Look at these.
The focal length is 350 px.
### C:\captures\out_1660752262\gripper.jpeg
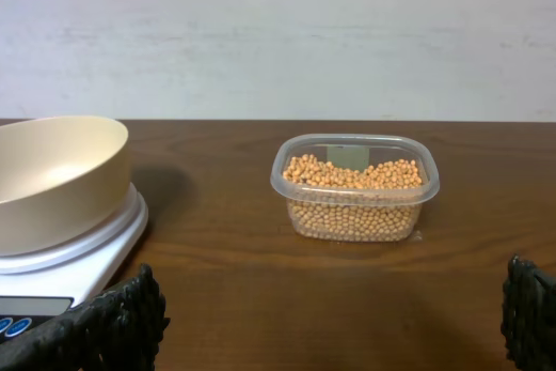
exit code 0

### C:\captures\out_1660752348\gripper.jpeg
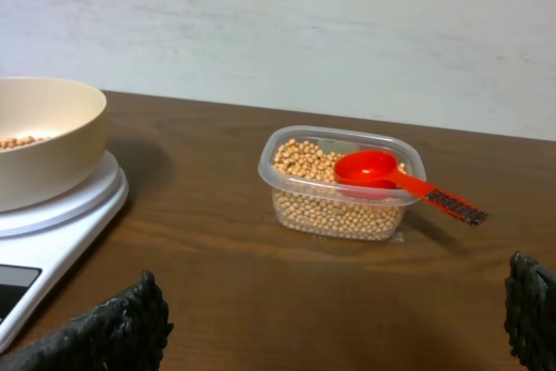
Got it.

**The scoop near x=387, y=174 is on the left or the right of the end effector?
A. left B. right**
B.

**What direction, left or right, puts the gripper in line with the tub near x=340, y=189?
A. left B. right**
B.

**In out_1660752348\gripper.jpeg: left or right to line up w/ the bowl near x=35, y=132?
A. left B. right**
A.

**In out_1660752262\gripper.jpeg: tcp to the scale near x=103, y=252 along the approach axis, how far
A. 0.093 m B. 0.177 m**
B.

